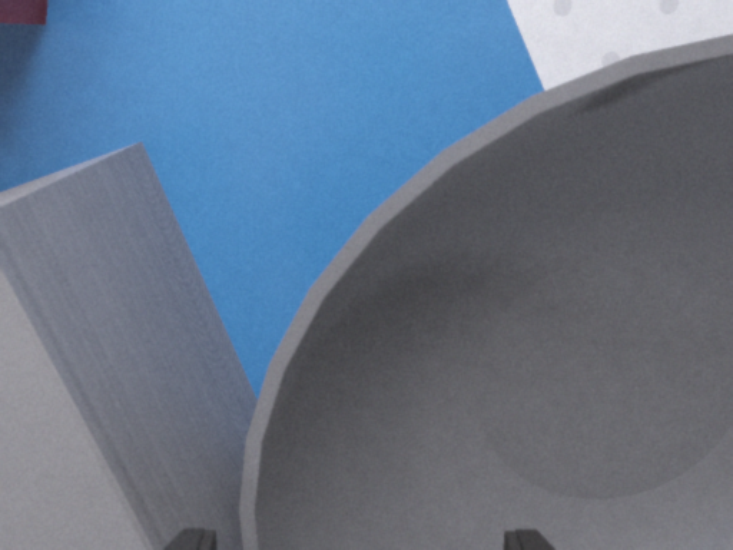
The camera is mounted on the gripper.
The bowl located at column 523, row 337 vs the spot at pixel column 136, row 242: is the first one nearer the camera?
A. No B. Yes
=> A
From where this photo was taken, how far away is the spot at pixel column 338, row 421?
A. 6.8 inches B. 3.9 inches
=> A
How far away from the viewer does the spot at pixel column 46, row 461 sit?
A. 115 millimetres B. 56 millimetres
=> A
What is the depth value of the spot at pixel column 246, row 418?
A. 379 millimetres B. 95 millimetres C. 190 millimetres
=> C
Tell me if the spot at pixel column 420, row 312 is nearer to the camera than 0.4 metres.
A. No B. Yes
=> B
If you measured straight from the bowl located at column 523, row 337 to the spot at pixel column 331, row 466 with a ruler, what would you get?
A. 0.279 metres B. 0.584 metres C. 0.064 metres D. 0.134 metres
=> C
